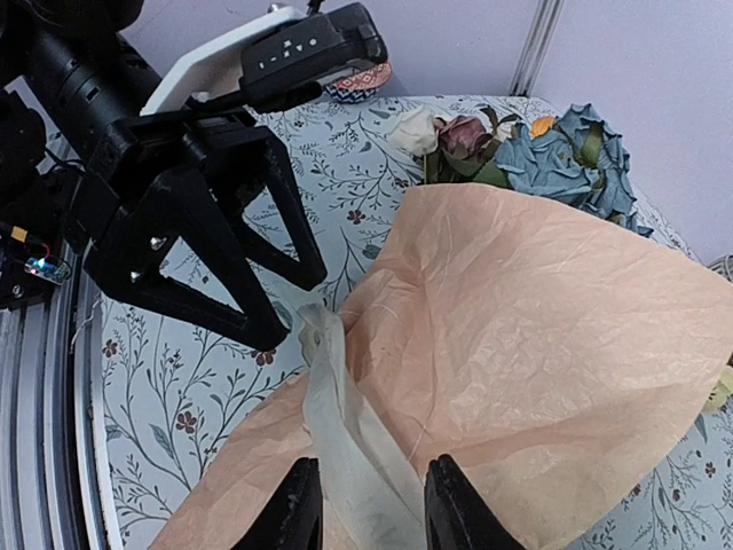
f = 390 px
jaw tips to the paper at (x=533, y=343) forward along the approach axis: 7.2 centimeters.
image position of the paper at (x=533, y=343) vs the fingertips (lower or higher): Higher.
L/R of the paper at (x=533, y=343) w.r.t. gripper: Right.
